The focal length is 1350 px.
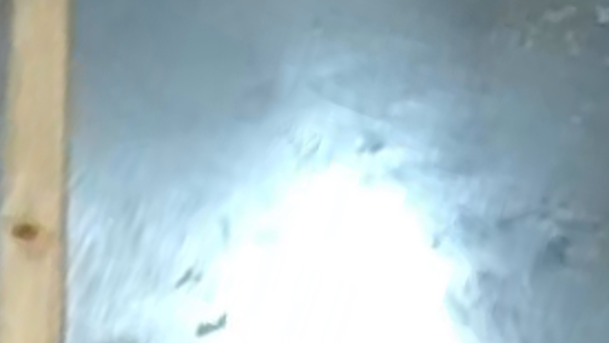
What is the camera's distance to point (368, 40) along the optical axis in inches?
36.07

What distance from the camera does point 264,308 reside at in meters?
0.768

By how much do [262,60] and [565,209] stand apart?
229mm

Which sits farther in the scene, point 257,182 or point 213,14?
point 213,14

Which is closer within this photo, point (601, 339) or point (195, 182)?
point (601, 339)

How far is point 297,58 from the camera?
91.1cm

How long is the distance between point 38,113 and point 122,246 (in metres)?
0.126

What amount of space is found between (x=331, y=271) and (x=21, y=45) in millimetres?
299

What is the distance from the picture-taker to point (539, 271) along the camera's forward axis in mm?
776

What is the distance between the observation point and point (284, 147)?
863 mm

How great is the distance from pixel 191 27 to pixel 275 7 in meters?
0.061

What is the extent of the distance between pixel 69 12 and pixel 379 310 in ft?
1.115

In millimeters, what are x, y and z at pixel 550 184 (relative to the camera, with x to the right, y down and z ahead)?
(149, 8, 830)

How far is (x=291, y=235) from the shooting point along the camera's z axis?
81.0 centimetres

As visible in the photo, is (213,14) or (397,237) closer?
(397,237)

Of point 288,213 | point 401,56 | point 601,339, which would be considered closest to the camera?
point 601,339

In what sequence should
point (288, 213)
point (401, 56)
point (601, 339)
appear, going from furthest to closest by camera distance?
point (401, 56) → point (288, 213) → point (601, 339)

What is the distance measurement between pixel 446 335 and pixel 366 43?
24.1 centimetres

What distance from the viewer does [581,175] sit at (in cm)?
83.7

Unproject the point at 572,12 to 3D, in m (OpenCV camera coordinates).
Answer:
(0.186, -0.111, 0.945)

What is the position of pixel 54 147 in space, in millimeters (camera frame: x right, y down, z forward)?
(-159, -15, 848)

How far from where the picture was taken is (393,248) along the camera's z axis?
801mm

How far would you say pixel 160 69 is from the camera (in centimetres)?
89.8
